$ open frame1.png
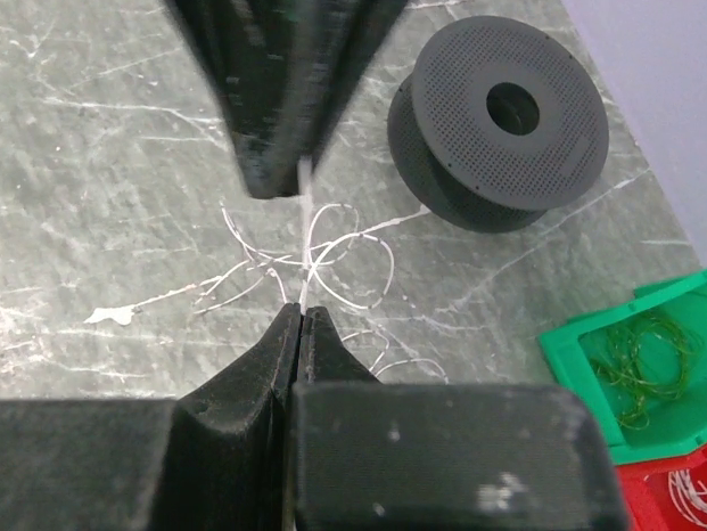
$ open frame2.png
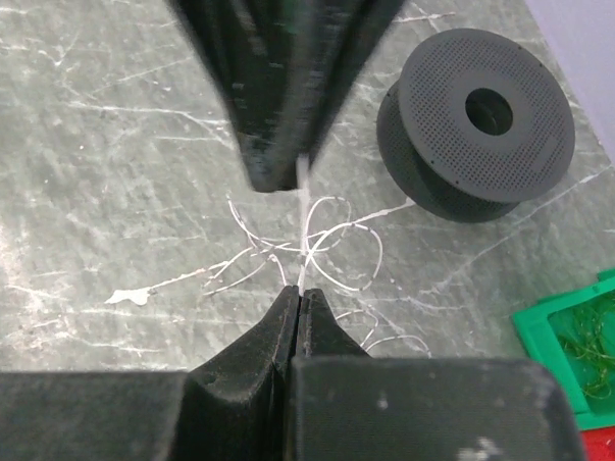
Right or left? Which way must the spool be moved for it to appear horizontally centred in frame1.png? left
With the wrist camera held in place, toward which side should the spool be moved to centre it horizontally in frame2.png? left
